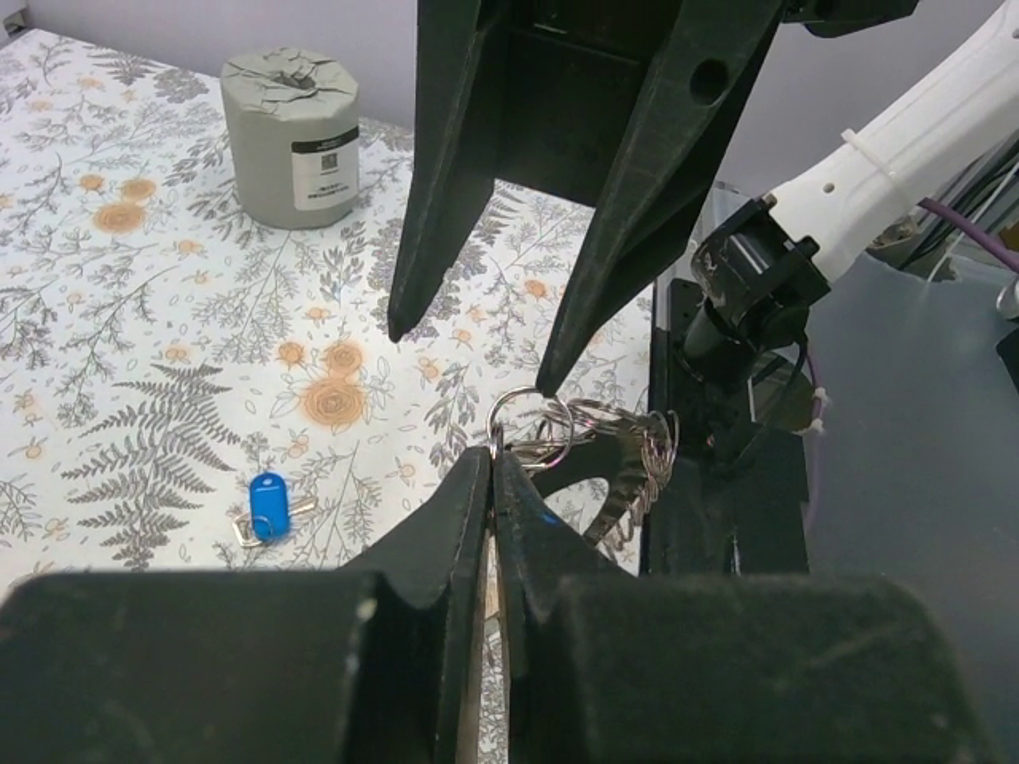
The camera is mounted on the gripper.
If a hook dragged the blue key located at [271, 510] horizontally until it lined up with the picture's centre, would it move left or right?
right
Ignoring the half of the frame that the grey cylinder located at [288, 96] is missing from, which half remains to look at, right or left?
left
